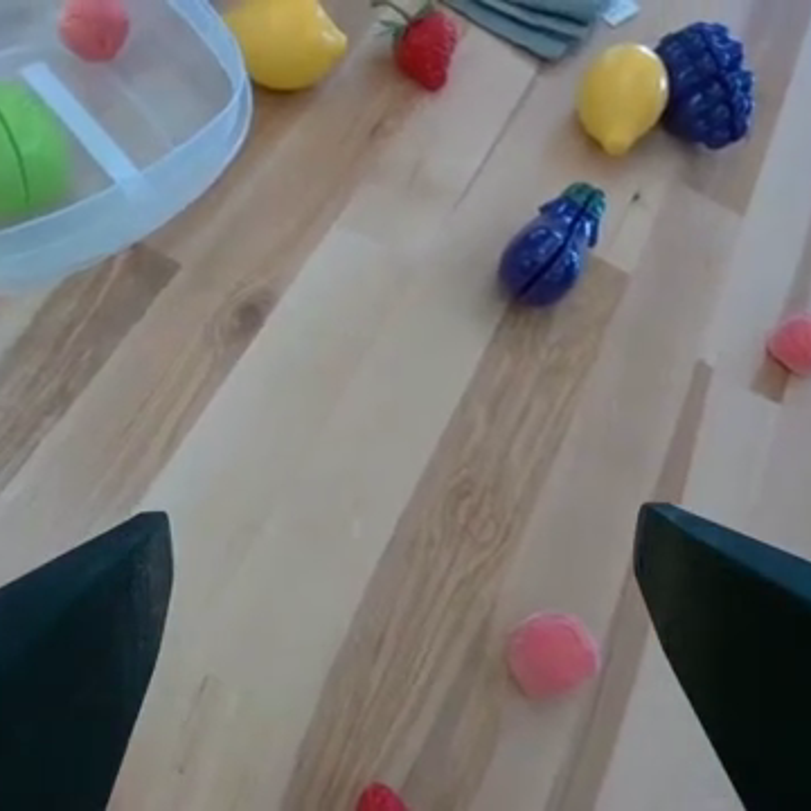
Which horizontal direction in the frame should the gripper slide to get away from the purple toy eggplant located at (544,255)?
left
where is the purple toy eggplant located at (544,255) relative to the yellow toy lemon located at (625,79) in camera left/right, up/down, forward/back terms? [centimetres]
left: 5.4 cm, down: 9.7 cm and back: 4.6 cm
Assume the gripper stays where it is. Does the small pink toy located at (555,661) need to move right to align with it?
no
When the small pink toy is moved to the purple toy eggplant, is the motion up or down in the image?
up
